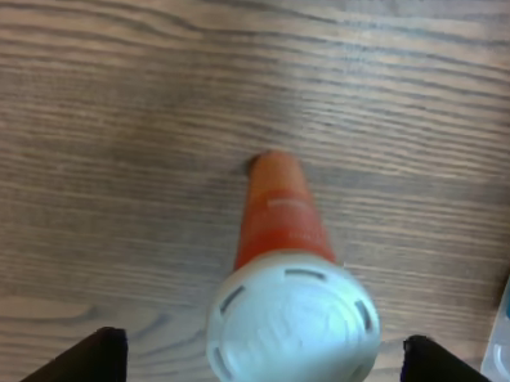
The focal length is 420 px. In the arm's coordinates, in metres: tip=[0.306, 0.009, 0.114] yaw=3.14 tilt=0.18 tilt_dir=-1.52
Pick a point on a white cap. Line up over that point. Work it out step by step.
White cap: at (290, 331)
Going straight down, the gripper lands at: (259, 350)
Gap right in the image ≈ 0.006 m
Gap up in the image ≈ 0.013 m
Image right, in the arm's axes = (cos(yaw), sin(yaw)) = (cos(3.14), sin(3.14)) = (-1.000, 0.002)
Image up, in the arm's axes = (-sin(yaw), cos(yaw)) = (-0.002, -1.000)
Move = gap right × image right + gap up × image up = 0.006 × (-1.000, 0.002) + 0.013 × (-0.002, -1.000) = (-0.006, -0.013) m
Target = tip + move = (0.306, 0.009) + (-0.006, -0.013) = (0.300, -0.004) m
Distance to move = √((-0.006)² + (-0.013)²) = 0.014 m
Already lined up (within 0.02 m)? 0.014 < 0.02, so yes
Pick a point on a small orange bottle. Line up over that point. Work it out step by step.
Small orange bottle: at (286, 279)
Going straight down, the gripper lands at: (259, 350)
Gap right in the image ≈ 0.005 m
Gap up in the image ≈ 0.023 m
Image right, in the arm's axes = (cos(yaw), sin(yaw)) = (cos(3.14), sin(3.14)) = (-1.000, 0.002)
Image up, in the arm's axes = (-sin(yaw), cos(yaw)) = (-0.002, -1.000)
Move = gap right × image right + gap up × image up = 0.005 × (-1.000, 0.002) + 0.023 × (-0.002, -1.000) = (-0.005, -0.023) m
Target = tip + move = (0.306, 0.009) + (-0.005, -0.023) = (0.301, -0.014) m
Distance to move = √((-0.005)² + (-0.023)²) = 0.024 m
Already lined up (within 0.02 m)? 0.024 ≥ 0.02, so no
